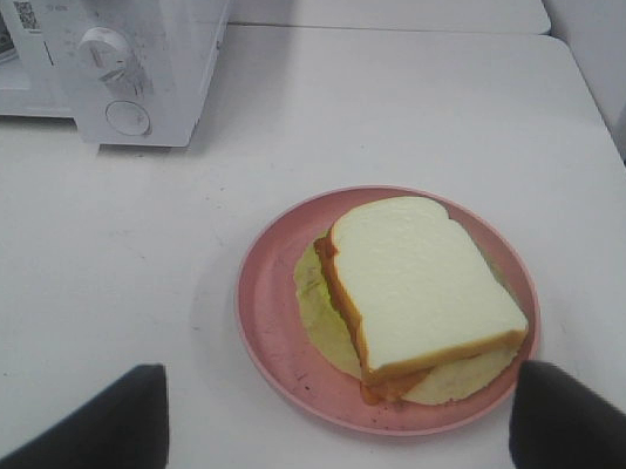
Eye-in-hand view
Fingertip proximity: the round button at 126,116 or the round pink plate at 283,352?

It's the round pink plate.

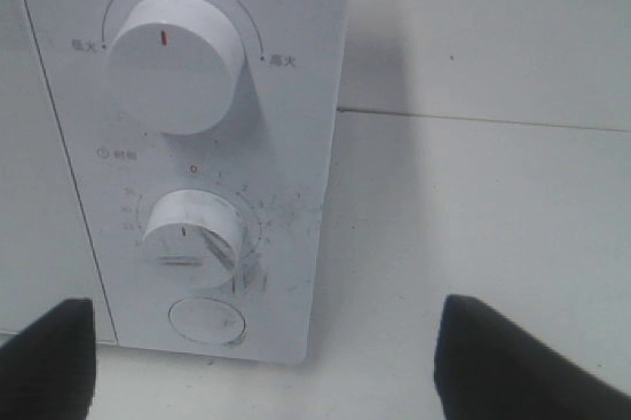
Fingertip proximity: the round dial at 176,52 or the round button at 210,321?

It's the round dial.

